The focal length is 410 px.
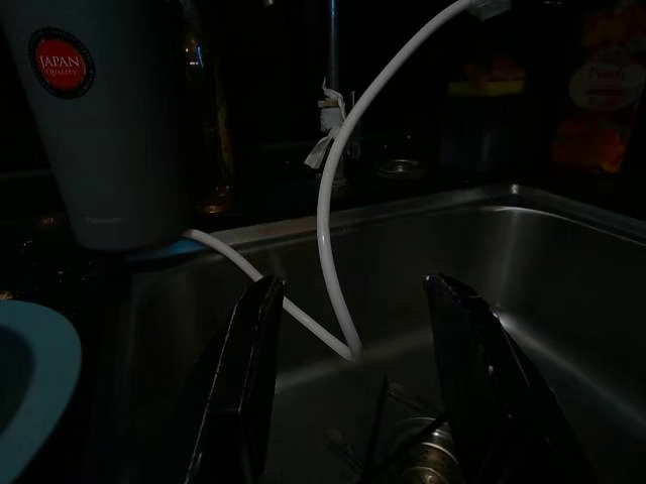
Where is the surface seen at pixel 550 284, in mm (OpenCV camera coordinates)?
(288, 59, 522)

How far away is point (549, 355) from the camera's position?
517mm

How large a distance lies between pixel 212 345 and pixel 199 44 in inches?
14.88

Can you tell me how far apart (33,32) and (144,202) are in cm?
13.8

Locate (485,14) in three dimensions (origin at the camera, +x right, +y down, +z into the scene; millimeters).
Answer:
(162, -225, 414)

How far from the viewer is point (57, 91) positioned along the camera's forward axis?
11.96 inches

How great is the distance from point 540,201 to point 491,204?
66 mm

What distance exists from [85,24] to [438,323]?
12.55 inches

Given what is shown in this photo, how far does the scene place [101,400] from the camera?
0.759 ft

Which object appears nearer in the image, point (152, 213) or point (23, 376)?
point (23, 376)

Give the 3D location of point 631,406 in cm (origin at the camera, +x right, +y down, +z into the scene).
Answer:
(33.5, 18.3, 44.8)

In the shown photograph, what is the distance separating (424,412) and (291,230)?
0.849 feet

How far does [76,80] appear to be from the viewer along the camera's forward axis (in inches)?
11.85

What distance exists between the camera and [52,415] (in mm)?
193

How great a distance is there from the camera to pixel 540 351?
0.525 m

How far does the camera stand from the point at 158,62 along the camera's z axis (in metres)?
0.335

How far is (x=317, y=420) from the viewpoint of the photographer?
0.455 m

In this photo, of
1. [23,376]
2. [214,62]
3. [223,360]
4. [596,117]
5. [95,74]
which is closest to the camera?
[223,360]

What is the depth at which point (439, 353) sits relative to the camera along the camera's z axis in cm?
10.0

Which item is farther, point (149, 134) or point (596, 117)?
point (596, 117)

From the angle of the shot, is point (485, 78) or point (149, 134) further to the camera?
point (485, 78)

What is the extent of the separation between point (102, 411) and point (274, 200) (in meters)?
0.304

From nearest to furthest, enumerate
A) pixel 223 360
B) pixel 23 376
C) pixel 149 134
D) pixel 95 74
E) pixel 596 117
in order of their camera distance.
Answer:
pixel 223 360 → pixel 23 376 → pixel 95 74 → pixel 149 134 → pixel 596 117
